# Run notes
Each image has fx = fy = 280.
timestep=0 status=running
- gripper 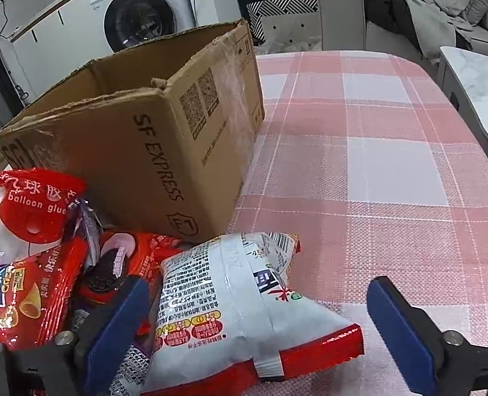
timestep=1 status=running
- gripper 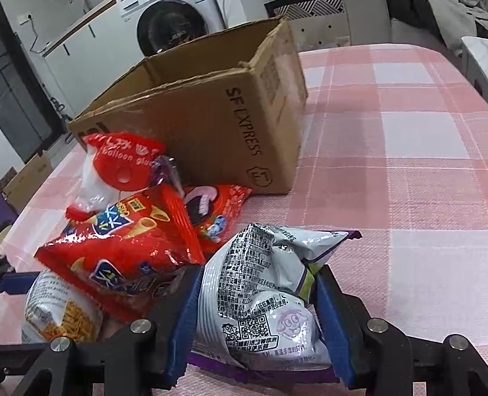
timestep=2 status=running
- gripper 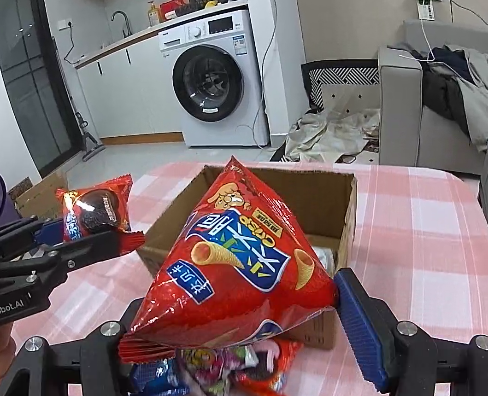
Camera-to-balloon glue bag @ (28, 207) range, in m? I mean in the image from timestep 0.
Approx. 0.14 meters

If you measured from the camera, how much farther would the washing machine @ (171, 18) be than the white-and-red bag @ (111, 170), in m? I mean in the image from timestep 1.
Approx. 1.51 meters

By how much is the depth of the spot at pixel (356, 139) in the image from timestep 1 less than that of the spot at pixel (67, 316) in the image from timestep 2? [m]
0.09 meters

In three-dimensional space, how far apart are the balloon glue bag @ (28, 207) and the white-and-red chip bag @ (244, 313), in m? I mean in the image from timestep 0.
Approx. 0.15 meters

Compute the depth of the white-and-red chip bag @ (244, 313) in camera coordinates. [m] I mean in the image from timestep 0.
Approx. 0.11 meters

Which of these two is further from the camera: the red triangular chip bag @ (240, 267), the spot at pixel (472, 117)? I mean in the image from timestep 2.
The spot at pixel (472, 117)

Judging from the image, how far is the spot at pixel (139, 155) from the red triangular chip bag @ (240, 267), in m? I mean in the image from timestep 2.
Approx. 2.61 meters

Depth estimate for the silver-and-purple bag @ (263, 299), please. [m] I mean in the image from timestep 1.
Approx. 0.10 meters

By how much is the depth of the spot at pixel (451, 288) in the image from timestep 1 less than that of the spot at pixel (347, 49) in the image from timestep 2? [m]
2.01 meters

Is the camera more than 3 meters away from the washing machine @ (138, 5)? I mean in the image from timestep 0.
No

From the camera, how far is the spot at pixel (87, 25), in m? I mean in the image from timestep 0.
Approx. 1.69 meters

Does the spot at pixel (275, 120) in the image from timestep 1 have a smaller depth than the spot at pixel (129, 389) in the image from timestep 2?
No

